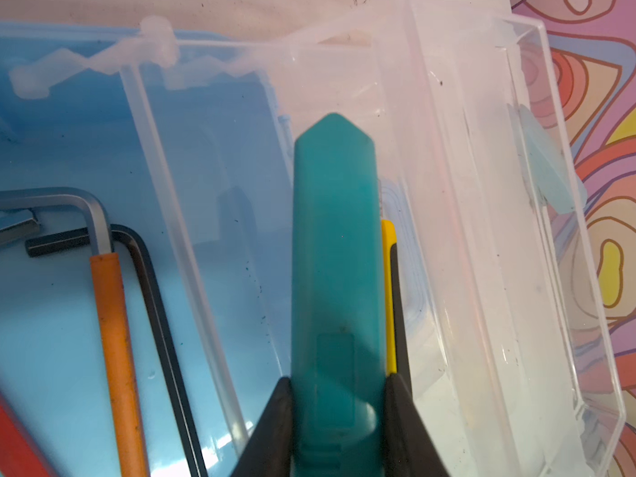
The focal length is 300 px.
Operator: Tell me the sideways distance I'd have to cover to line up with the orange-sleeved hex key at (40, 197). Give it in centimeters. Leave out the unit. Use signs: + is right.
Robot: -13.4
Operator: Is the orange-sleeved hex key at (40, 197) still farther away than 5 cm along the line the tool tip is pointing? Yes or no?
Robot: Yes.
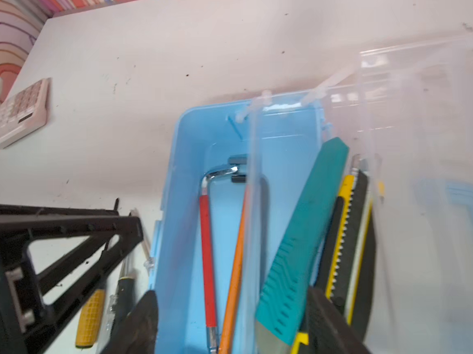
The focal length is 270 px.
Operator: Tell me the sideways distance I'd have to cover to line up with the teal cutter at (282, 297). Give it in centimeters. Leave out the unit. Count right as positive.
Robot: +3.9
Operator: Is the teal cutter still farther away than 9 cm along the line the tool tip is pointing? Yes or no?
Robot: No.
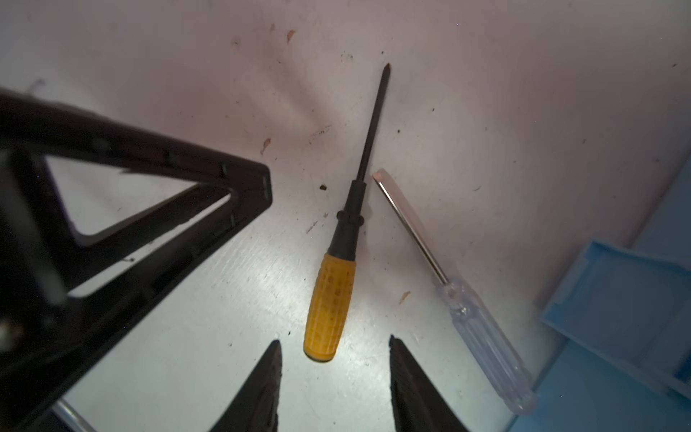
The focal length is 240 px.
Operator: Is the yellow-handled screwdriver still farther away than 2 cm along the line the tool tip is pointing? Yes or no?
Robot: Yes.
